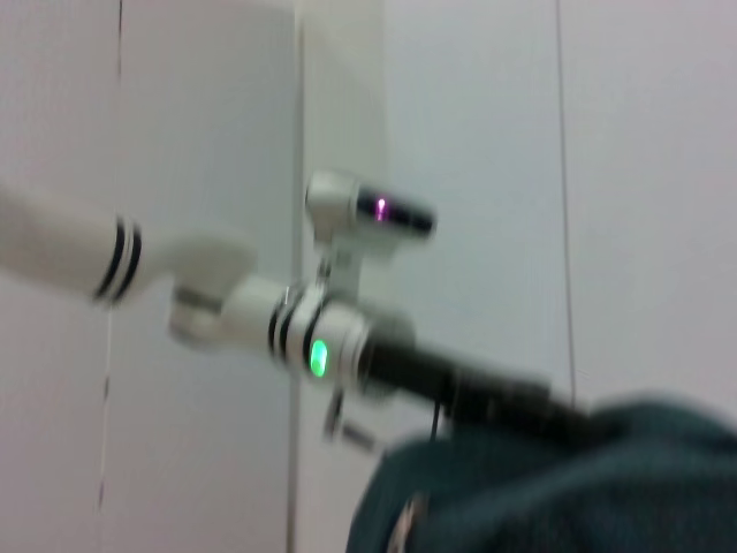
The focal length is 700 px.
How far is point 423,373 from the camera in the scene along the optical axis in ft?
1.329

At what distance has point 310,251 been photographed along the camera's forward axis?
1.464 m

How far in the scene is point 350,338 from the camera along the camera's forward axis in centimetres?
44.1

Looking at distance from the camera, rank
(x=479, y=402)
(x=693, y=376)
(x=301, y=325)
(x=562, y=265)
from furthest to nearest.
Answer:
(x=562, y=265)
(x=693, y=376)
(x=301, y=325)
(x=479, y=402)

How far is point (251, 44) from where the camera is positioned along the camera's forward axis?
151.3 centimetres

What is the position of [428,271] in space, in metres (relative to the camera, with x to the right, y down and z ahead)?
(0.076, -0.012, 1.004)

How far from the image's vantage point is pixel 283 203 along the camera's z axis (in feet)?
4.941

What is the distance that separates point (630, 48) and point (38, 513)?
122.4 cm

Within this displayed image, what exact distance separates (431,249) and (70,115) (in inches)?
32.16

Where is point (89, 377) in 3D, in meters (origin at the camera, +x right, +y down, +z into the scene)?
(-0.544, 0.185, 1.331)

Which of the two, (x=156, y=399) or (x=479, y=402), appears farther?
(x=156, y=399)

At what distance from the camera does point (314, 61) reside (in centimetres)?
146.1

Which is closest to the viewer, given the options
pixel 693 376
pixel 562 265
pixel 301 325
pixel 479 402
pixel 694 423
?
pixel 694 423

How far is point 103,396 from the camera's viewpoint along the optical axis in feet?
4.383

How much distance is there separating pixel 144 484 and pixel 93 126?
705 mm

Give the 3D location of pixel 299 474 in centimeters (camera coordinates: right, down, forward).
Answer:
(-15.8, 40.1, 144.4)

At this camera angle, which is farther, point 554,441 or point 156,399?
point 156,399

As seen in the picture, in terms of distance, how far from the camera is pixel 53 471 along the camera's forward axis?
4.231 feet

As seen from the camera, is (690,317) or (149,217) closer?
(690,317)

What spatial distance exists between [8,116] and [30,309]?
36.6 centimetres

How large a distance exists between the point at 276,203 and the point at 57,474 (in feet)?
2.210

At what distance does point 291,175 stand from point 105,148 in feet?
1.234

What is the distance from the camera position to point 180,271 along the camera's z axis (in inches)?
20.44
